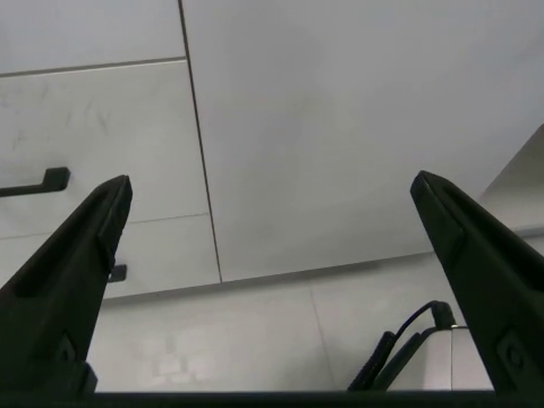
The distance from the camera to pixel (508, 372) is 8.5 cm.
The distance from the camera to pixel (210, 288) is 72.5 cm.
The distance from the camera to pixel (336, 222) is 52.0 cm.
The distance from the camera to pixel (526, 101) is 39.9 cm.
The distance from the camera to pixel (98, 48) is 25.5 cm.
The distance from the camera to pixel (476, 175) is 50.5 cm.
